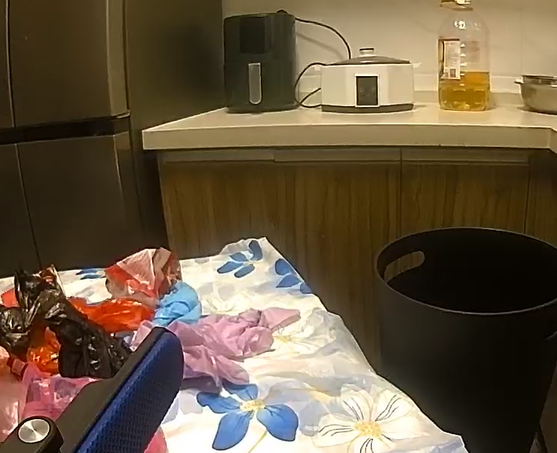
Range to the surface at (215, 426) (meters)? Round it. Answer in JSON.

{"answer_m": 0.38}

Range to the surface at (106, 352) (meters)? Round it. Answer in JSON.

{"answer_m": 0.37}

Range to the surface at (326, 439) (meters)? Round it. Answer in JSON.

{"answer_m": 0.35}

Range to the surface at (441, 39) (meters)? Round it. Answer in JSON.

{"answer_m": 1.21}

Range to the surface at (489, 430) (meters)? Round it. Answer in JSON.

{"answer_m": 0.43}

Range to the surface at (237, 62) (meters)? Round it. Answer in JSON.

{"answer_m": 1.33}

